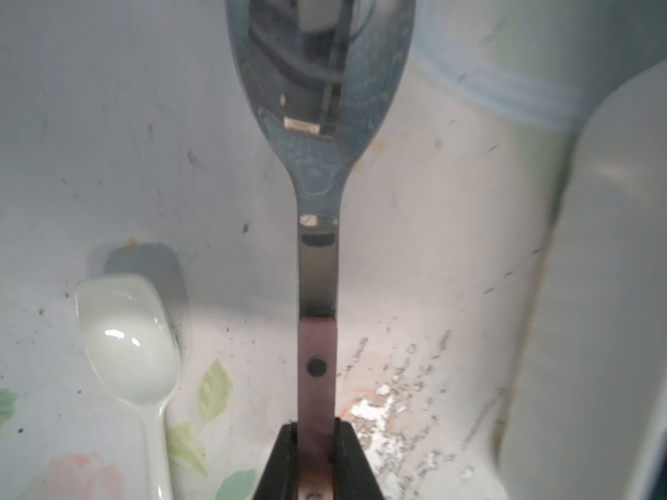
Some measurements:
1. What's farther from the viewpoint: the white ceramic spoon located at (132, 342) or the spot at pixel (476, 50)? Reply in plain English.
The spot at pixel (476, 50) sits farther back.
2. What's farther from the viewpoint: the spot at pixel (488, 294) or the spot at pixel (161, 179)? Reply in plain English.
The spot at pixel (488, 294) sits farther back.
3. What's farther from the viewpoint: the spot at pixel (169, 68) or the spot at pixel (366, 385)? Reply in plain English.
The spot at pixel (366, 385) sits farther back.
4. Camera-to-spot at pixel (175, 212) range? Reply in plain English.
It's roughly 0.126 metres from the lens.
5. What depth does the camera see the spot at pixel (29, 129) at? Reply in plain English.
Close to 0.116 metres.
